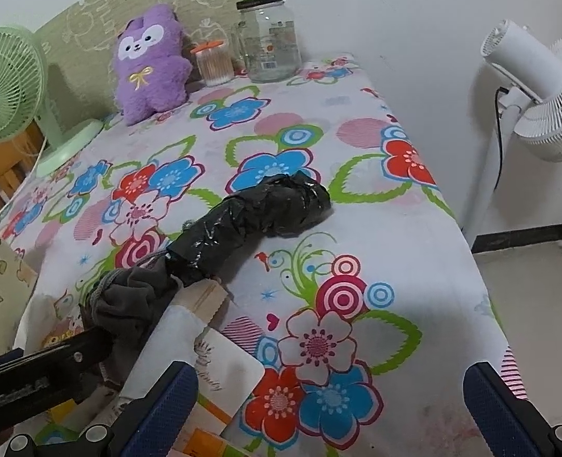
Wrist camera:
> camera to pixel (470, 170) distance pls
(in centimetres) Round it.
73
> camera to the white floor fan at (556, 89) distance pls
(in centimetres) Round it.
36
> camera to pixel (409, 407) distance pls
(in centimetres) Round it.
12
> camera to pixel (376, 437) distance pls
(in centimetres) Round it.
11
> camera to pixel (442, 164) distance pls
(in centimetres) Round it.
72
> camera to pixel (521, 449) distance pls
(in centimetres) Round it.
5
